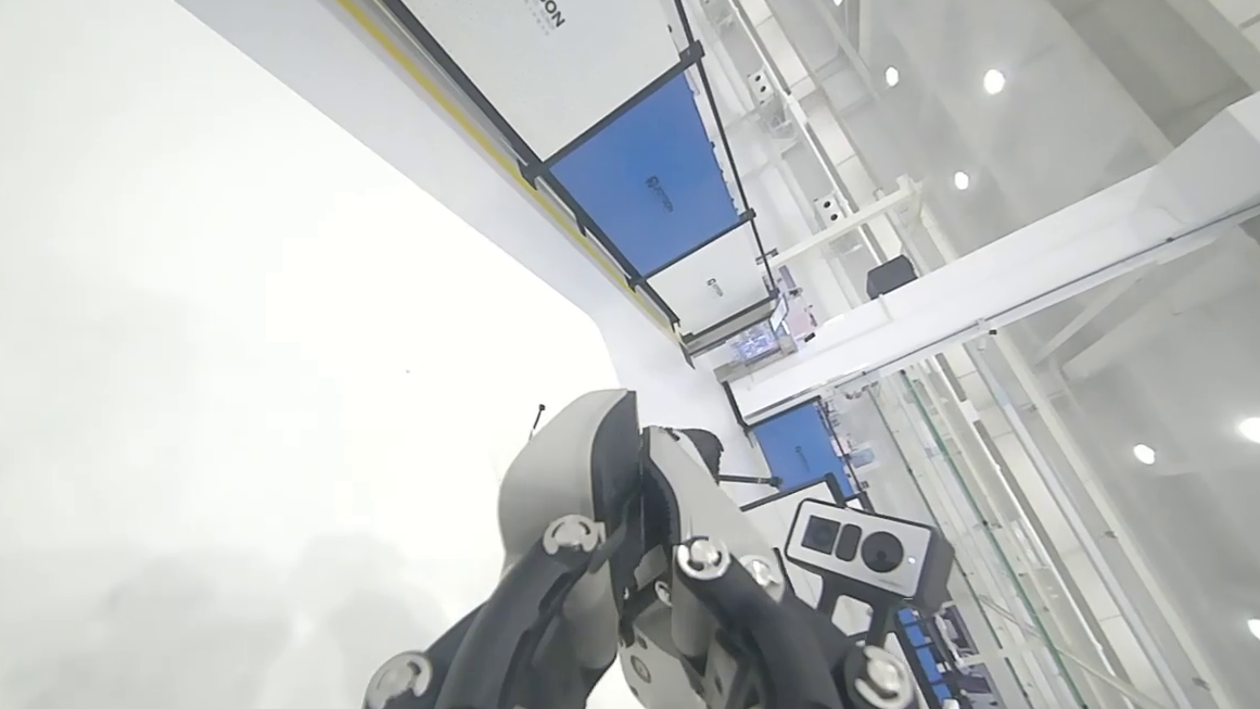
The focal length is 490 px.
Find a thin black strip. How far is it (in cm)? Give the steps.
Pixel: (694, 53)
Edge pixels: (552, 165), (702, 46)
Size in pixels = √((702 − 552)² + (165 − 46)²) = 191 px
True size ≈ 76.8 cm
Distance from the camera = focal length × true size ÷ size in pixels = 490 × 76.8 ÷ 191 = 197.0 cm
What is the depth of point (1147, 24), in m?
2.333
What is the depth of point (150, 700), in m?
0.161
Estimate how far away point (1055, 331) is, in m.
3.797
